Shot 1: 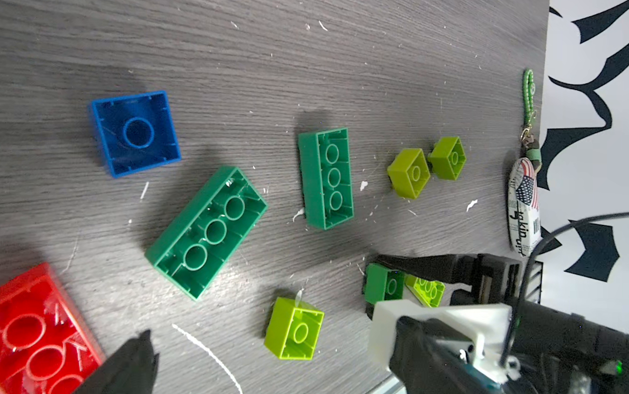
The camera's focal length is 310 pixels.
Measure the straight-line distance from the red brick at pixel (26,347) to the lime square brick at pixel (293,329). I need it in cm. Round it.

15

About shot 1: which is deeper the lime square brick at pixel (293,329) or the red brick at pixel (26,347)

lime square brick

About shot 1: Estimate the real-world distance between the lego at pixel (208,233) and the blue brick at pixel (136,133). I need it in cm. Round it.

6

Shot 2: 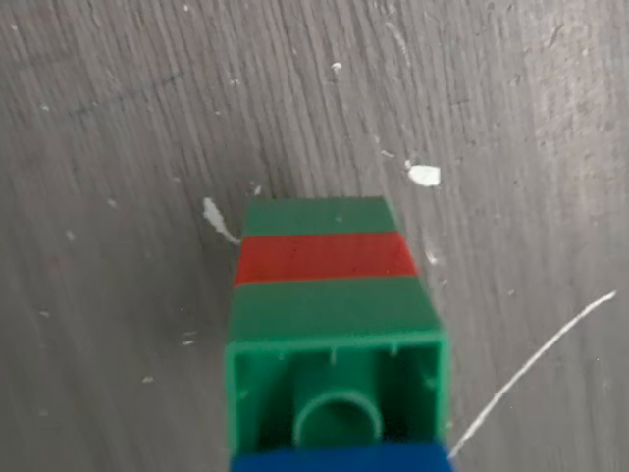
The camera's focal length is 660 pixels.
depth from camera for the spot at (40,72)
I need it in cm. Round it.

17

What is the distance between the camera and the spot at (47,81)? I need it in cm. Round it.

18

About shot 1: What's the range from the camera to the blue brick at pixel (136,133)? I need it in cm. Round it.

13

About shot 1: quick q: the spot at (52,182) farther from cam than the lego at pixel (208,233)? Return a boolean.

False

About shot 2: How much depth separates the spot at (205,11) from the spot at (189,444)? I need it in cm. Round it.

5

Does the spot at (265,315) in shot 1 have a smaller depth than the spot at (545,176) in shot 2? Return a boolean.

False

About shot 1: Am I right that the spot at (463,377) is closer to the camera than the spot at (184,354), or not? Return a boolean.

True

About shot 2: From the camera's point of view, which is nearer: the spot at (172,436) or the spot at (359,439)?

spot at (359,439)

